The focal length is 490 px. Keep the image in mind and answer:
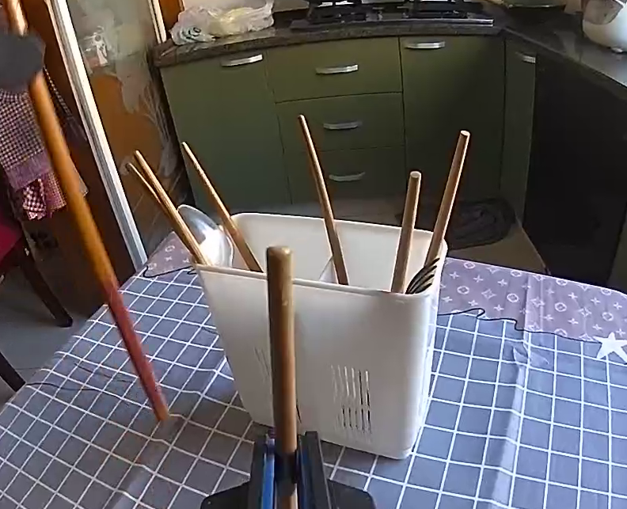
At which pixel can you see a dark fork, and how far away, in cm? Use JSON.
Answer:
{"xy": [420, 280], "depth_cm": 25.1}

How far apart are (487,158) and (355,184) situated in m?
0.55

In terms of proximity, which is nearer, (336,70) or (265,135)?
(336,70)

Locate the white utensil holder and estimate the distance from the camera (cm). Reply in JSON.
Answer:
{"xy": [322, 351], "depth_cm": 28.3}

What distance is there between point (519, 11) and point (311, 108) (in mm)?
935

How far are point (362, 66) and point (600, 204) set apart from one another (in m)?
0.96

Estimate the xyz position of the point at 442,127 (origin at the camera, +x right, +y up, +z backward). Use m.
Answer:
(0.497, 0.500, -1.809)

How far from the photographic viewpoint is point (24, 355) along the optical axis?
1546 millimetres

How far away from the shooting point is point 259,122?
1812mm

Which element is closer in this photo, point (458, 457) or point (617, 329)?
point (458, 457)

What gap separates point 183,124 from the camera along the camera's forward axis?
5.942 ft

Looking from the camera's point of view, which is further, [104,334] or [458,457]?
[104,334]

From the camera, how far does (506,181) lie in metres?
1.89

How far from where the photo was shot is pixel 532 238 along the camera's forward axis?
1664 millimetres

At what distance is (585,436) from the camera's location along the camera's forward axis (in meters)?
0.32

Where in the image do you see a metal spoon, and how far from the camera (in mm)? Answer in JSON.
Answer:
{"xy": [207, 235], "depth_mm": 302}

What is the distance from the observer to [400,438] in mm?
307

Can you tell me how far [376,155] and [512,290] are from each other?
4.863 feet

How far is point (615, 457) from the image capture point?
298mm

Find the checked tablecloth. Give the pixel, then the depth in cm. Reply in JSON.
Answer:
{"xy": [519, 446], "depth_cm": 32.3}

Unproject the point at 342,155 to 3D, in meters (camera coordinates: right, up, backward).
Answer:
(0.115, 0.390, -1.890)
